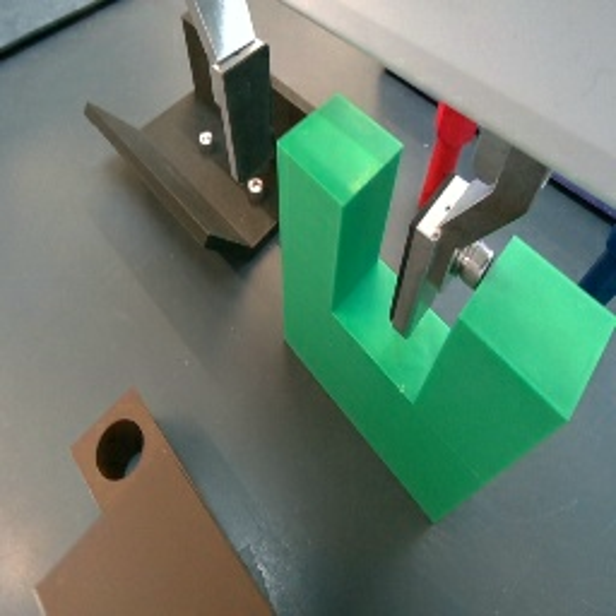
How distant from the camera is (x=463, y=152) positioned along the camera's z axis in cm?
27.1

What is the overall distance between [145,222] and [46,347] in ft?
0.26

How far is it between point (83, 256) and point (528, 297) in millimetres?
236

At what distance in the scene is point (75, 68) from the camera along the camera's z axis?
1.023 ft

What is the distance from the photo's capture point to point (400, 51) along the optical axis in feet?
0.24

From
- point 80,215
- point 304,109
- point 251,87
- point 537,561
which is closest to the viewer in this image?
point 251,87

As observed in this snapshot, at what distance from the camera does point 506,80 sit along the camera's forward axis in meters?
0.06

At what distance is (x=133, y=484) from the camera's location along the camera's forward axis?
7.8 cm

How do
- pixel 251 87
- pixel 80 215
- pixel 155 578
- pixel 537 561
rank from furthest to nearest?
pixel 80 215 → pixel 537 561 → pixel 251 87 → pixel 155 578

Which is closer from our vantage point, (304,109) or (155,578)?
(155,578)

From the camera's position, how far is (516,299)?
0.338 ft

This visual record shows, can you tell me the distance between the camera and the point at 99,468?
0.15m

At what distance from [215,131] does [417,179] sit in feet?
0.48

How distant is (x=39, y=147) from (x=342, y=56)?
243 millimetres

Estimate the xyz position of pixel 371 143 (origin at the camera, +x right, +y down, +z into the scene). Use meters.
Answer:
(0.023, -0.041, 0.124)

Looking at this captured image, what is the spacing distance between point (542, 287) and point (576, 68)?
0.06 meters

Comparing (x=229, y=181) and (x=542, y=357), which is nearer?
(x=542, y=357)

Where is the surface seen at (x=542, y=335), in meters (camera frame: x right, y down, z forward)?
(0.062, 0.005, 0.095)

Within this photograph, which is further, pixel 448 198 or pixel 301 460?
pixel 301 460

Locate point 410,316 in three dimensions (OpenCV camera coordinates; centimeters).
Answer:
(3.8, 0.2, 13.1)

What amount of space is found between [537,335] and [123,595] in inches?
4.06

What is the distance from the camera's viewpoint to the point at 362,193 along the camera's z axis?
118mm

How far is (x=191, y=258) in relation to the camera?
0.23m
